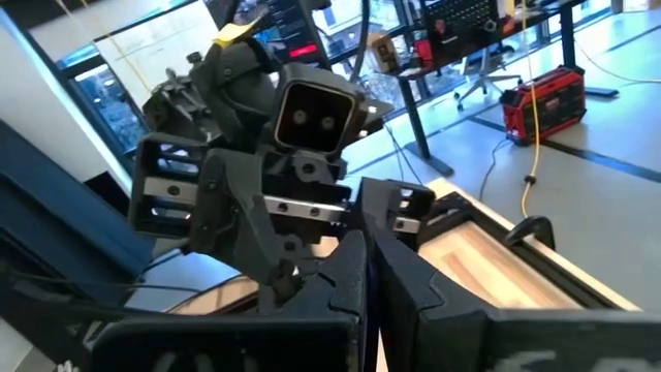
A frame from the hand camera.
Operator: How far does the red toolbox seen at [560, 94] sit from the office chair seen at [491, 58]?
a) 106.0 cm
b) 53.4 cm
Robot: a) 106.0 cm
